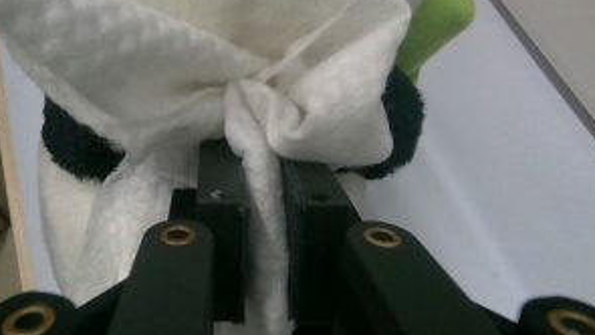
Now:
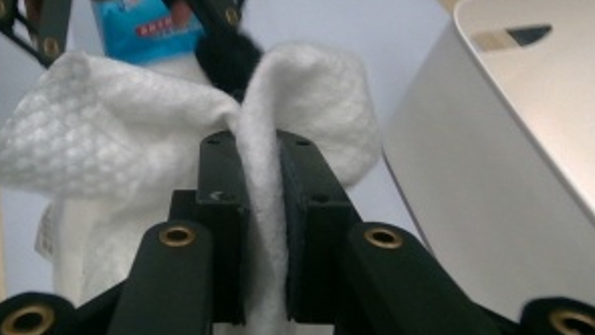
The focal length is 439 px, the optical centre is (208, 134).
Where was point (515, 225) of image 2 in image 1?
out of view
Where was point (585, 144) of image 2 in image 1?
out of view
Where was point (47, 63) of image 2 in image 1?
moved
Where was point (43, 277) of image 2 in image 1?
hidden
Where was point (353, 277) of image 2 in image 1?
on the gripper
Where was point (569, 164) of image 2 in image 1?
out of view
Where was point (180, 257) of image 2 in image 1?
on the gripper
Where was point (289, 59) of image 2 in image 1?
moved
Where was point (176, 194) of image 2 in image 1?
on the gripper
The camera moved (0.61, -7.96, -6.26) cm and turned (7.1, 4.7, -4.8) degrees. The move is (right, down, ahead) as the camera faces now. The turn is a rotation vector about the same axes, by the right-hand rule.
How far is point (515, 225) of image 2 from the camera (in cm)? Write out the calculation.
Same point in image 1: out of view, so can't triangulate
Depth ≈ 24.8 cm
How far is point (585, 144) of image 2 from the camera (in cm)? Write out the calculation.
Same point in image 1: out of view, so can't triangulate
Depth ≈ 37.1 cm
